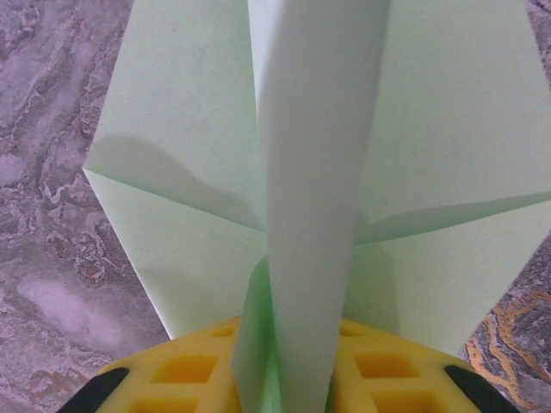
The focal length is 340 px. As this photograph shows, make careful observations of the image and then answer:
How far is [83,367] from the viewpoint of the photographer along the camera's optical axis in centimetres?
9.9

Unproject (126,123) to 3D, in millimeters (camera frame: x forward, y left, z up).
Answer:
(81, 37, 20)

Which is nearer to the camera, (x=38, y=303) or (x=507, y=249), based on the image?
(x=507, y=249)

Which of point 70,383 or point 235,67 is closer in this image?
point 235,67

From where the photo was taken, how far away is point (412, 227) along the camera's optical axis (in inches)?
3.08

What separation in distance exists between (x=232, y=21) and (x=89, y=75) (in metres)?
0.042

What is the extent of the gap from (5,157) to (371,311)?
0.107 meters

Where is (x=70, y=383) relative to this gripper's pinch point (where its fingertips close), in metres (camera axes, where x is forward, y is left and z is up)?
(0.007, 0.064, -0.018)

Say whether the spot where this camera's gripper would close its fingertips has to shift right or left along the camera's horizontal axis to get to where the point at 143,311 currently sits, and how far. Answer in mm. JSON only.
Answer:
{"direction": "left", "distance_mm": 40}

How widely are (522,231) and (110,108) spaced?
10.1 cm

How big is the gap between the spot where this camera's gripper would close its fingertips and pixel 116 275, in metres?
0.050

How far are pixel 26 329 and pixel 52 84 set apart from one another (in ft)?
0.235

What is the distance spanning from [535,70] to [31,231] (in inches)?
5.41

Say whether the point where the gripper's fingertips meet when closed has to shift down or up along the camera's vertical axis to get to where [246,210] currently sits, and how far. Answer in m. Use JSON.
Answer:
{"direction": "up", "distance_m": 0.034}

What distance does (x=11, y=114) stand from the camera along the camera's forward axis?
0.302ft

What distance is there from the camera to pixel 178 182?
0.080m

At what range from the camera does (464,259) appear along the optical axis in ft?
0.251

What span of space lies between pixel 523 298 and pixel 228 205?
82 mm

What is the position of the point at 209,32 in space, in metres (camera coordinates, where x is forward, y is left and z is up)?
(0.080, 0.017, 0.041)

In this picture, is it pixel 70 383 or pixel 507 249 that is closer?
pixel 507 249

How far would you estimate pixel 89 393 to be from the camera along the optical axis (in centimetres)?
5.1

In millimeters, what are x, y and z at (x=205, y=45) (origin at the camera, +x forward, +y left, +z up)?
(80, 18, 38)

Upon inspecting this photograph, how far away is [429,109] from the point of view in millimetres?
78

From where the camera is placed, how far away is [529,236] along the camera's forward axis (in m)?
0.077

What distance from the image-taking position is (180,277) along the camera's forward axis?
8.6cm
